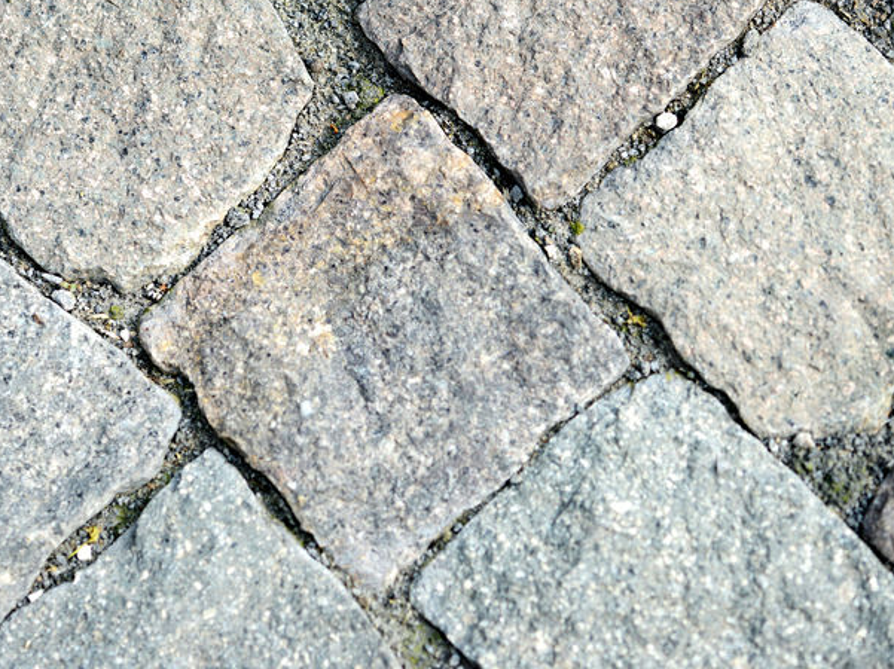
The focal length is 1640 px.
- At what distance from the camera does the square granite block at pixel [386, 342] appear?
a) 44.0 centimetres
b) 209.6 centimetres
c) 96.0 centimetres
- a)
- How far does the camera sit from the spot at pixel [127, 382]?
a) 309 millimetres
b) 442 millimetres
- b)
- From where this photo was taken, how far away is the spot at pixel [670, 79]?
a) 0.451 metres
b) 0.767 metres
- a)
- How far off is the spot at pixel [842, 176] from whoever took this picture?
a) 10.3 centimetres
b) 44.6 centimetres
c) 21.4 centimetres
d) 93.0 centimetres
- b)
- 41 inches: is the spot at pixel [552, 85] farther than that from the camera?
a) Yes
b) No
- b)
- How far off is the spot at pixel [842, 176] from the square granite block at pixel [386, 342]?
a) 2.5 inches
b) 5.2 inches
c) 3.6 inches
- b)
